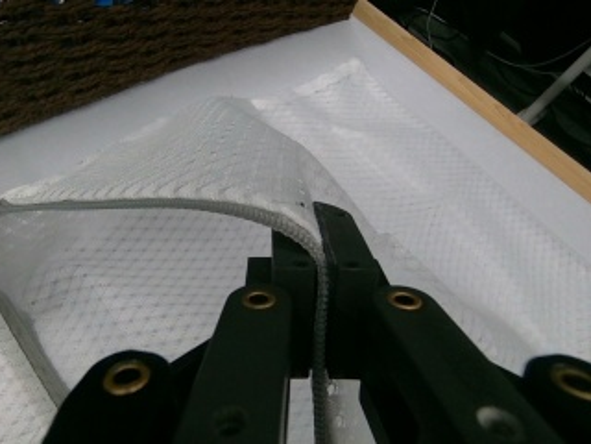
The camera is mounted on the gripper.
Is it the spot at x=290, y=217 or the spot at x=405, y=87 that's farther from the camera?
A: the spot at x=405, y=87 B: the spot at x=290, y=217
A
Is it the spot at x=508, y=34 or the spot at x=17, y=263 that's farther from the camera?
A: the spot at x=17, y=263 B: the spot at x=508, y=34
B
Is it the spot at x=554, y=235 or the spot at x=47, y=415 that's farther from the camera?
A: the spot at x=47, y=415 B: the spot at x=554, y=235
B
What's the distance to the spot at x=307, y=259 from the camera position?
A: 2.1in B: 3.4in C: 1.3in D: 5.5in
B
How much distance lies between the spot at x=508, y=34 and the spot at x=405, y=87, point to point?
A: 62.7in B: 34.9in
A
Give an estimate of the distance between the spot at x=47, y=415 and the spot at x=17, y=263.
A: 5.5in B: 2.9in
B
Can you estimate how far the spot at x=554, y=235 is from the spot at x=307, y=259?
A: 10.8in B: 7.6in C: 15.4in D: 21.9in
A
